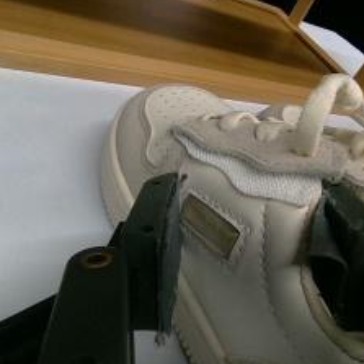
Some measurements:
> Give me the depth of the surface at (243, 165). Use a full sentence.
The camera is separated from the surface at (243, 165) by 0.096 m.
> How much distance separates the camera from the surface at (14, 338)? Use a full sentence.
The z-distance from the camera to the surface at (14, 338) is 0.066 m.
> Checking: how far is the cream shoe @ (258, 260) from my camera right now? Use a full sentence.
The distance between the lens and the cream shoe @ (258, 260) is 0.086 m.
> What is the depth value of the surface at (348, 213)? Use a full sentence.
Measured from the camera, the surface at (348, 213) is 0.078 m away.
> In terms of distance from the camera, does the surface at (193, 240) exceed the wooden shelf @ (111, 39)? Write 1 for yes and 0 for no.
0
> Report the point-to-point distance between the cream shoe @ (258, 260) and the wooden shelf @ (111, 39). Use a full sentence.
The actual distance between the cream shoe @ (258, 260) and the wooden shelf @ (111, 39) is close to 0.200 m.
